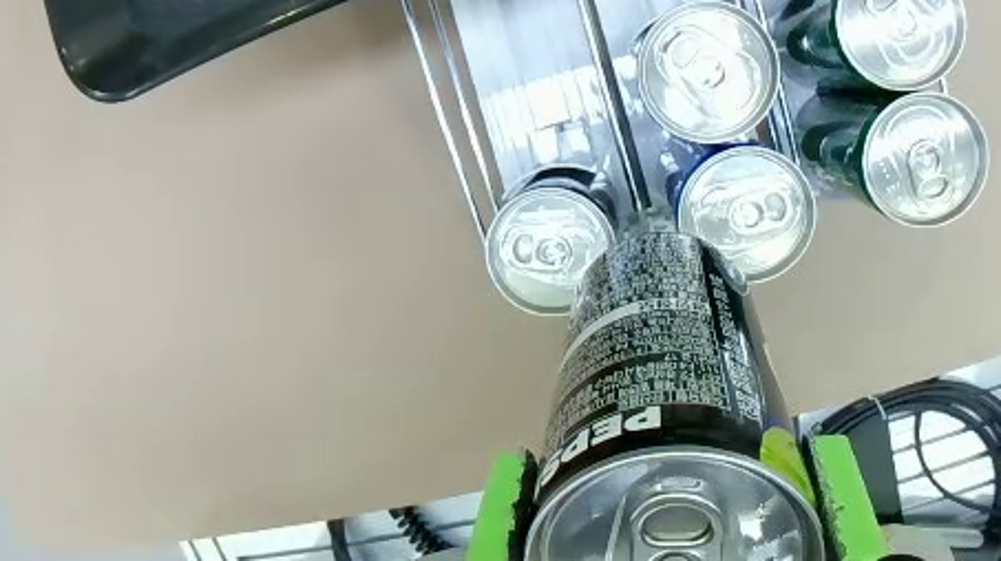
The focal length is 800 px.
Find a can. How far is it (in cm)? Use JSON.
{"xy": [708, 60], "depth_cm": 28.1}
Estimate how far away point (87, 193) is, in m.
0.439
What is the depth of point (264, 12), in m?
0.250
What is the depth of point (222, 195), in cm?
43.9
